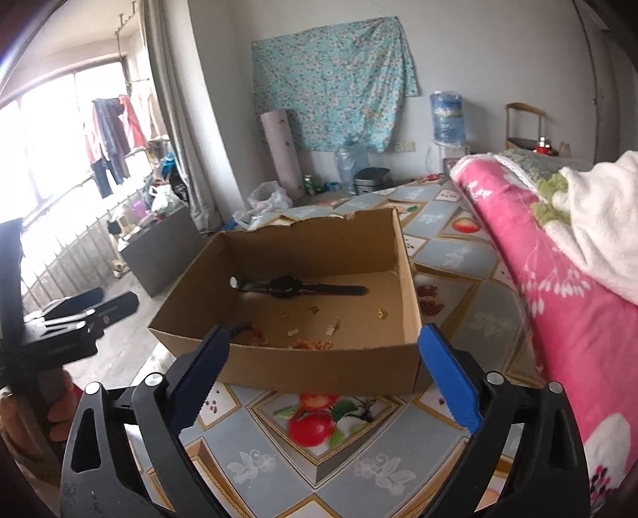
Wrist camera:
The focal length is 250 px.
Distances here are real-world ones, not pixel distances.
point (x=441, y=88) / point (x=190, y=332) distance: 207.2 cm.
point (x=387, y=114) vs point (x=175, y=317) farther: Point (x=387, y=114).
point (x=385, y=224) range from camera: 35.3 cm.
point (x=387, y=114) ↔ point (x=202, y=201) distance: 158.3 cm.
